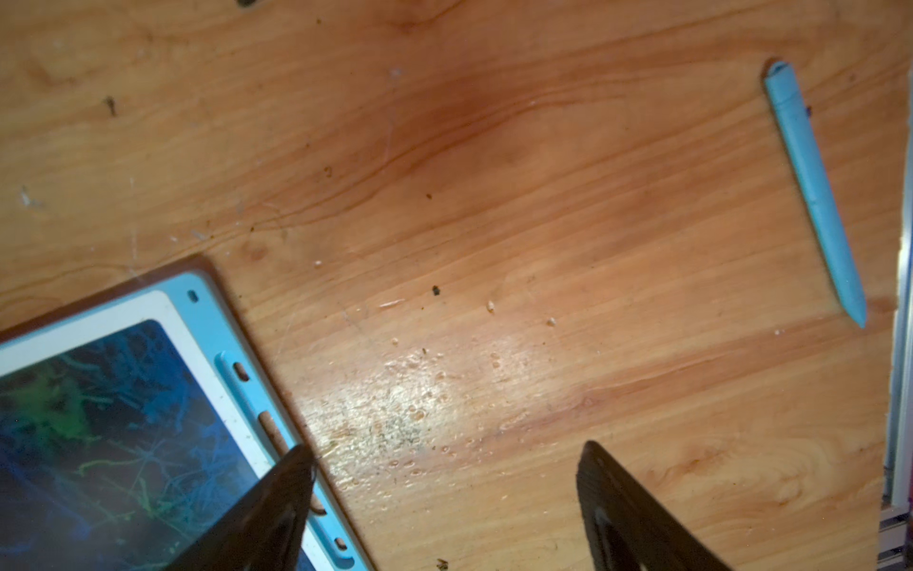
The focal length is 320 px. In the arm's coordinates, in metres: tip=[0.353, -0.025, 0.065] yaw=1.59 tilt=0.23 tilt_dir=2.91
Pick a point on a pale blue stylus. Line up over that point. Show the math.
Pale blue stylus: pixel (781, 84)
Where the gripper would land: (443, 373)
Error right in the image ≈ 0.124 m
Error up in the image ≈ 0.111 m
Image right, in the arm's axes = (cos(yaw), sin(yaw)) = (cos(1.59), sin(1.59)) = (-0.019, 1.000)
Image up, in the arm's axes = (-sin(yaw), cos(yaw)) = (-1.000, -0.019)
Move = error right × image right + error up × image up = 0.124 × (-0.019, 1.000) + 0.111 × (-1.000, -0.019) = (-0.113, 0.122) m
New position = tip + move = (0.353, -0.025) + (-0.113, 0.122) = (0.240, 0.097) m
Distance to move = √((-0.113)² + 0.122²) = 0.166 m
Already lined up (within 0.02 m)? 0.166 ≥ 0.02, so no
